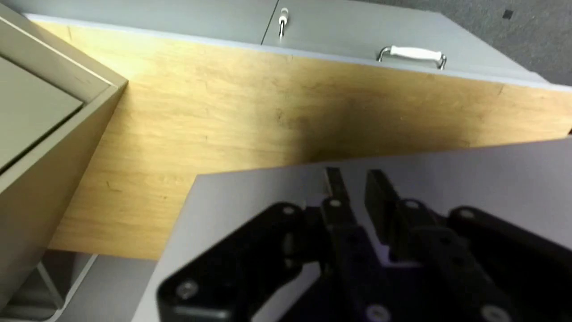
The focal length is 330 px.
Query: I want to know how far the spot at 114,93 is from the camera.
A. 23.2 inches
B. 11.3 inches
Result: A
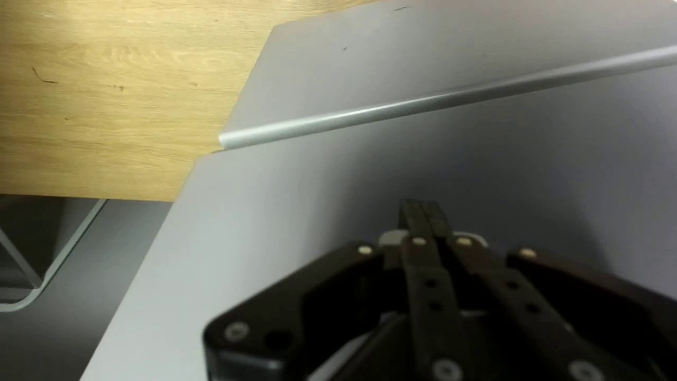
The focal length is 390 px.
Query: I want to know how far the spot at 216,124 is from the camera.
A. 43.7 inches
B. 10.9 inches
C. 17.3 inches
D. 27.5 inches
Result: D
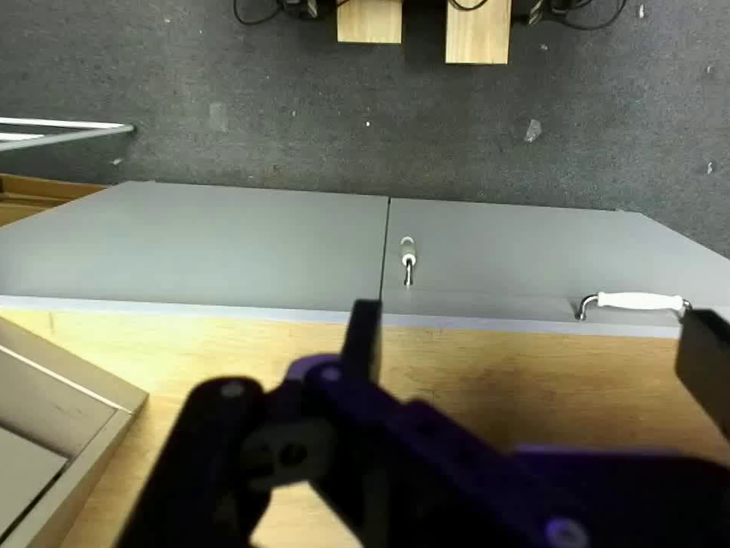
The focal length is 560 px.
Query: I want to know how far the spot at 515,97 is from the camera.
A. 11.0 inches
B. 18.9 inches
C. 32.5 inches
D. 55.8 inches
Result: D
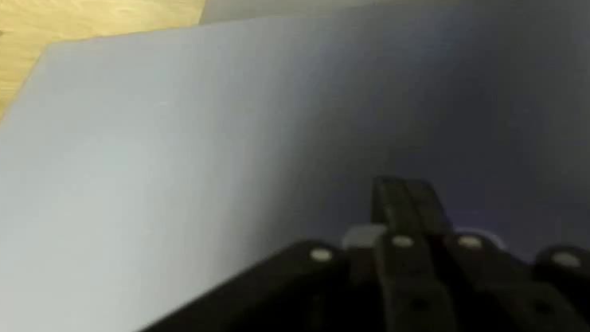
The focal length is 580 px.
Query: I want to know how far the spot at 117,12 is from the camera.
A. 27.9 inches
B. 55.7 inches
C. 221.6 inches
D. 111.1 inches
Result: A
